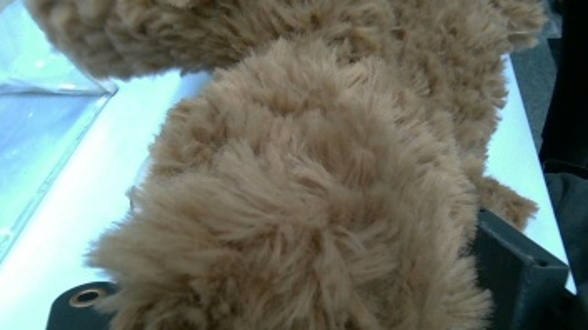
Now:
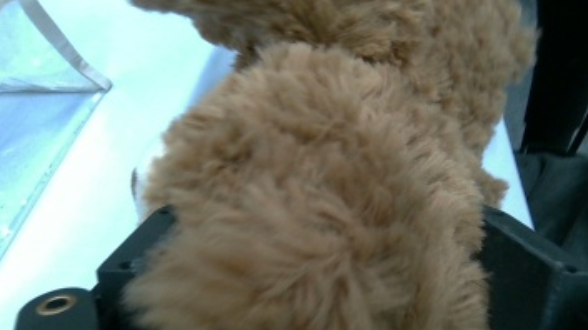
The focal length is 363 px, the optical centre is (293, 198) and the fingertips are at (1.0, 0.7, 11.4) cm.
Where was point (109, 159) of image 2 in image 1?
[110, 166]
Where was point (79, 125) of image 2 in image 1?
[82, 130]
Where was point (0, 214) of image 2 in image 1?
out of view
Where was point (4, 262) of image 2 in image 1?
[2, 269]
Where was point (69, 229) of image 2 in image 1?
[68, 239]
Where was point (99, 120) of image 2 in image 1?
[103, 126]
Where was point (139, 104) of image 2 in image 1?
[145, 110]
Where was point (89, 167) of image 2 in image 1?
[90, 175]
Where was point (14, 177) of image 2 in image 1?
[14, 182]
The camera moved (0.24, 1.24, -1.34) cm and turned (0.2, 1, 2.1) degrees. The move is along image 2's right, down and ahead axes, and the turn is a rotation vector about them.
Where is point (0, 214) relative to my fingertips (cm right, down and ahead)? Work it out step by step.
In image 1: out of view, so can't triangulate
Depth ~ 24.2 cm
Right of the camera ~ -19.8 cm
Down from the camera ~ 1.1 cm
Offset = (right, down, depth) - fingertips = (-19.8, 1.1, 24.2) - (1.0, 0.7, 11.4) = (-20.8, 0.4, 12.8) cm
Between the fingers? no
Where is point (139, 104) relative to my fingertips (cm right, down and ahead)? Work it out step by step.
In image 1: (145, 110)
Lens distortion: small
Corrected for the turn = (145, 110) rotated by (-0.2, -1, -2.1) degrees = (135, 116)
Disparity in y = 116 - 104 = 12 px
Pixels from centre = 116 - 198 = -82 px
Depth = (focal length * move down - pixels from centre * move ahead) / disparity = (363 * 1.24 - (-82) * (-1.34)) / 12 = (450.12 - 109.88) / 12 = 340.24 / 12 = 28.4 cm
Right of the camera = (x - centre x) * depth / focal length = (139 - 293) * 28.4 / 363 = -12.0 cm
Down from the camera = (y - centre y) * depth / focal length = (104 - 198) * 28.4 / 363 = -7.4 cm
Offset = (right, down, depth) - fingertips = (-12.0, -7.4, 28.4) - (1.0, 0.7, 11.4) = (-13.0, -8.1, 17.0) cm
Between the fingers? no
